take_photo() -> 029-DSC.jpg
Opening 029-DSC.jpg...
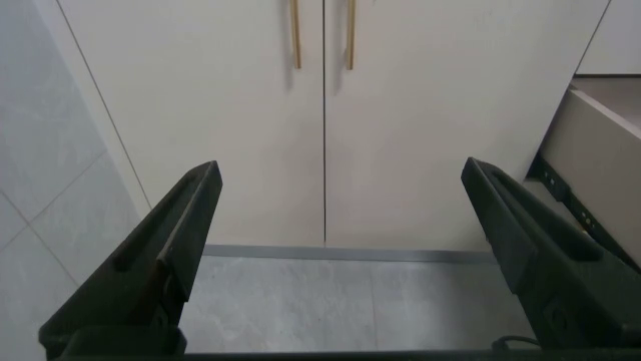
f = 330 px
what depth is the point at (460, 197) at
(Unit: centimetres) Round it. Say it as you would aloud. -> Sixty-eight centimetres.
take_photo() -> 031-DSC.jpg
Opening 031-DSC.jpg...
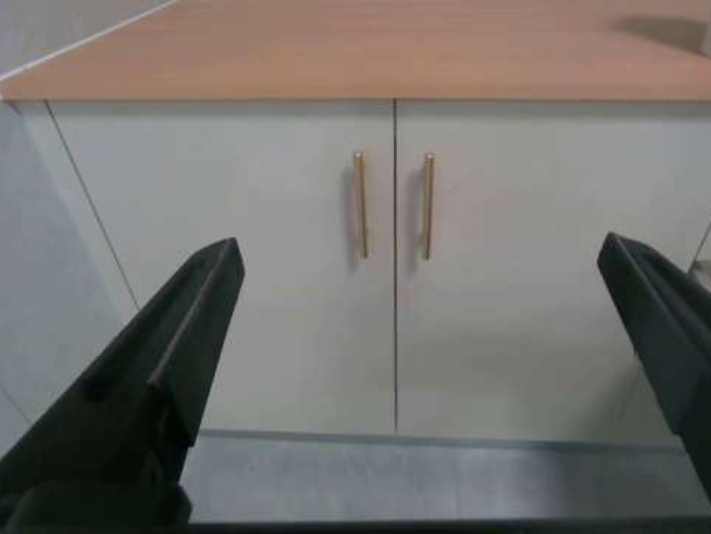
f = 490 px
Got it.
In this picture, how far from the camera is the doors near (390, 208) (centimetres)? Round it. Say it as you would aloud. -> Sixty-one centimetres.
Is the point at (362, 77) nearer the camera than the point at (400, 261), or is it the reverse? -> The point at (362, 77).
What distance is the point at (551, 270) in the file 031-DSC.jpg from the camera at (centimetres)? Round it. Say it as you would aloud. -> Sixty-four centimetres.
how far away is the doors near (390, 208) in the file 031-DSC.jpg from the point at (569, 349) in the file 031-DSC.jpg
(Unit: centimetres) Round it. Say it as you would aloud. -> Thirty-eight centimetres.
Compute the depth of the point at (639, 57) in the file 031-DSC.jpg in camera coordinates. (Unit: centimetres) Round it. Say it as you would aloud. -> Fifty-six centimetres.
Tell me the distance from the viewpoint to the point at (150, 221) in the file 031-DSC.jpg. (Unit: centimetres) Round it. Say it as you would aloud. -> Sixty-six centimetres.
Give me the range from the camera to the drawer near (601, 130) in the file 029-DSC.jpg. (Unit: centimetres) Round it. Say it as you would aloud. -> Forty-eight centimetres.
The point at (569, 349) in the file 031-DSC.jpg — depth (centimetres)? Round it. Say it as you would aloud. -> Seventy-three centimetres.
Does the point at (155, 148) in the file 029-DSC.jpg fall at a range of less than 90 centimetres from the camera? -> Yes.
